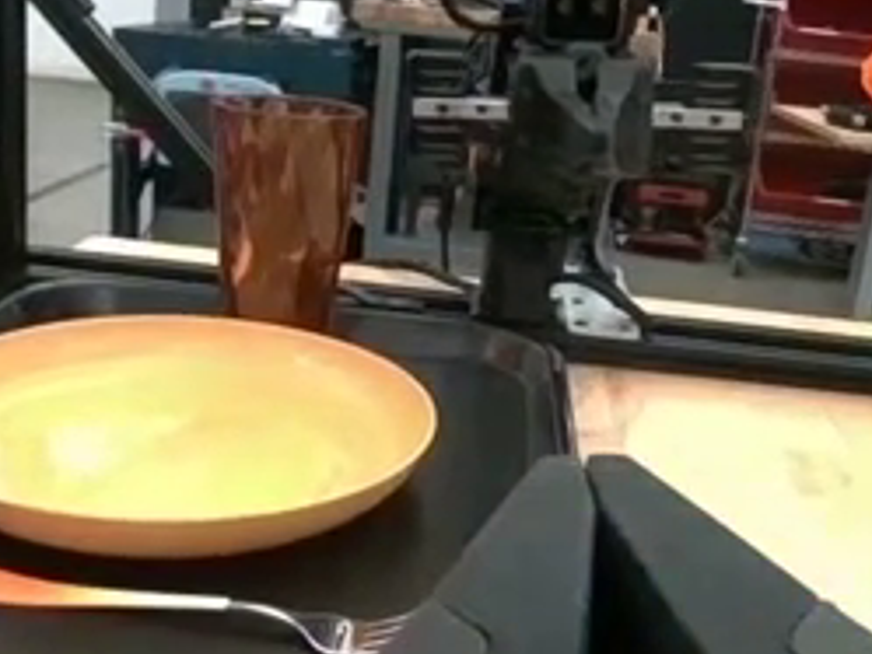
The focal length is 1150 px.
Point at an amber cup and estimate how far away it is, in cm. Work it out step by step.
Location: (288, 208)
Edges: (215, 213), (351, 213)
Span in the image = 351 − 215 = 136 px
True span ≈ 7.7 cm
Depth = focal length × true span ÷ span in the image = 1150 × 7.7 ÷ 136 = 65.1 cm
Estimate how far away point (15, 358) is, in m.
0.586
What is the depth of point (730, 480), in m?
0.603
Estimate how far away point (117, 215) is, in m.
2.859
